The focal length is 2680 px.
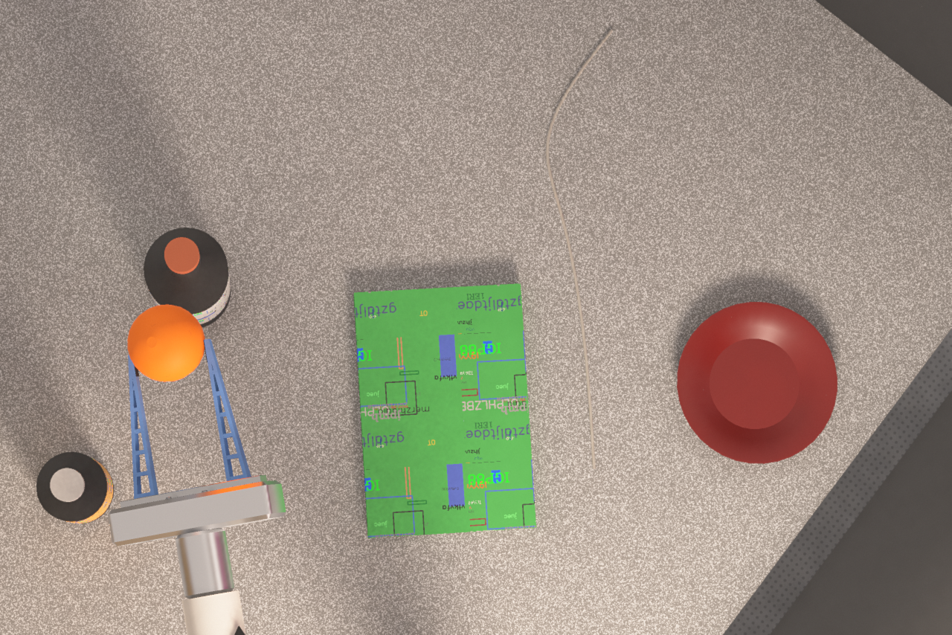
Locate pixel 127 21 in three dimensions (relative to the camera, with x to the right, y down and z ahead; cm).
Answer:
(-34.1, -29.0, 262.9)

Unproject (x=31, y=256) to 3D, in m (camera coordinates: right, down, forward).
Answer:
(-0.431, -0.059, 2.601)

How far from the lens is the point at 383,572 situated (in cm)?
259.9

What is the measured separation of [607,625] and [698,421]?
0.218 m

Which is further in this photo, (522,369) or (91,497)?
(522,369)

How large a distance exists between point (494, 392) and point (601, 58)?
35.1 cm

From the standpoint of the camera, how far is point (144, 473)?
7.639ft

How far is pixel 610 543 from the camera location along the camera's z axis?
261.8cm

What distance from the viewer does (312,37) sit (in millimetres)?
2642

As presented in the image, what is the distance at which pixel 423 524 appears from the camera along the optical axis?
2588mm

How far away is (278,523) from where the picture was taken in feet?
8.515

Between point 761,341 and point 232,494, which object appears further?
point 761,341

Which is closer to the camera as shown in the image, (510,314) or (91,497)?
(91,497)

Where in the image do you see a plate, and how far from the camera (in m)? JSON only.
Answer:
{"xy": [757, 382], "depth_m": 2.640}

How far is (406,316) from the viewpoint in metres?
2.605

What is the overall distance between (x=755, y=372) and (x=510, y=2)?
439 millimetres

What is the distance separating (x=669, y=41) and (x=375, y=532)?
0.568m

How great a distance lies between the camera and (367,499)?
2586 mm
